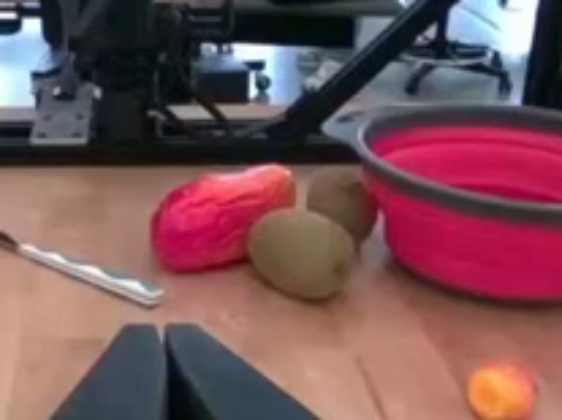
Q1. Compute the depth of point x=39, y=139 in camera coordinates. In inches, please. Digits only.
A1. 29.8

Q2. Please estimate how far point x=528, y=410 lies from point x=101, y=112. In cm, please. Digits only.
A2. 44.7

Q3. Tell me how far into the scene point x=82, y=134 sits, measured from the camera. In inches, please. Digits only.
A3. 30.2

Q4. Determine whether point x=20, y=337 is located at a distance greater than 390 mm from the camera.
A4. yes

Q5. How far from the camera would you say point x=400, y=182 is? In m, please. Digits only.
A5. 0.564

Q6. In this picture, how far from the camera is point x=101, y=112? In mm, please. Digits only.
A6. 768

